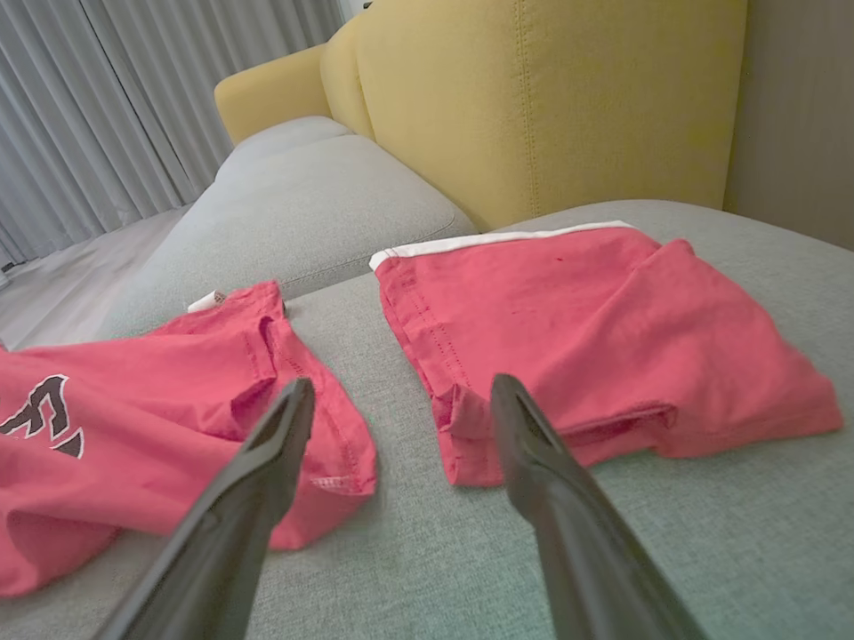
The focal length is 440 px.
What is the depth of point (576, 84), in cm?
47.1
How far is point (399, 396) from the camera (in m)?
0.233
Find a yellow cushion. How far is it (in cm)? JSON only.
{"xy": [271, 94], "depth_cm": 236.3}
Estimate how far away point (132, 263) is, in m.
2.254
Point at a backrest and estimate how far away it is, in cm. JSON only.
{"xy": [551, 103], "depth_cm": 48.3}
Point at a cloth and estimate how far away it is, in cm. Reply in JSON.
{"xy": [587, 309], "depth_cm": 20.1}
